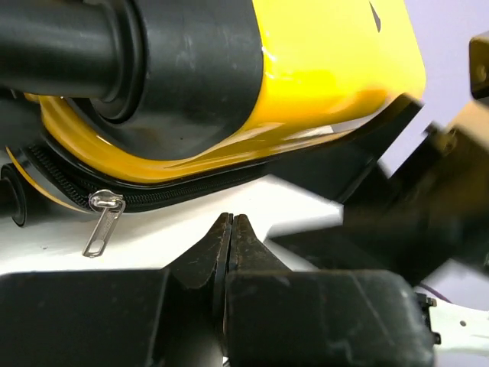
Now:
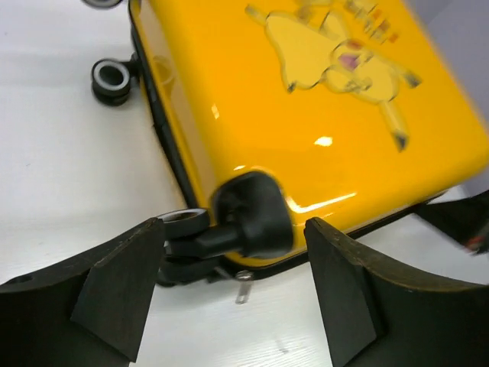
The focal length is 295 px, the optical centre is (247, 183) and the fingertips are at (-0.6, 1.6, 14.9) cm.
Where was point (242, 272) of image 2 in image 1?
[103, 193]
